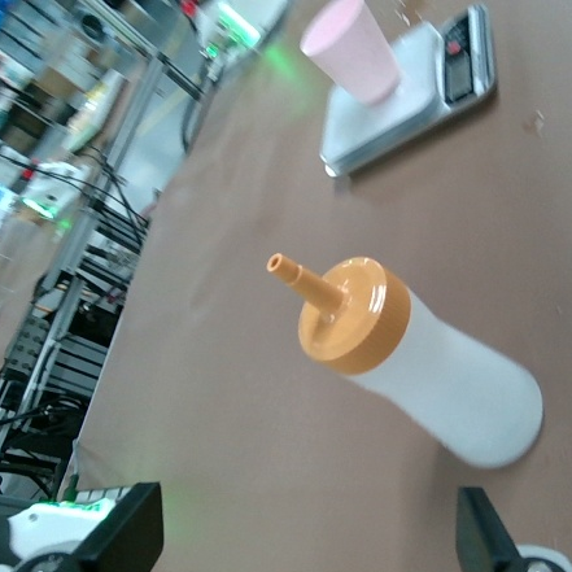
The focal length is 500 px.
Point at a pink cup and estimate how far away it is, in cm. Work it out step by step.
Position in the image: (345, 42)
Opposite edges: (330, 77), (379, 28)
Span in the image = sqrt((379 - 330)**2 + (77 - 28)**2) = 69 px
Physical span ~ 6.5 cm
Distance = focal length * physical span / span in the image = 500 * 6.5 / 69 = 47.1 cm
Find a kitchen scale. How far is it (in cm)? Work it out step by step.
Position in the image: (449, 70)
Opposite edges: (323, 133), (492, 40)
Span in the image = sqrt((492 - 323)**2 + (133 - 40)**2) = 193 px
Physical span ~ 20.1 cm
Distance = focal length * physical span / span in the image = 500 * 20.1 / 193 = 52.1 cm
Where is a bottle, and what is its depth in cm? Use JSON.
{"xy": [365, 327], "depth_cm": 20.9}
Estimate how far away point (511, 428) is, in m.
0.29
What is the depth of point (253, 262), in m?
0.63
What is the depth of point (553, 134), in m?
0.40
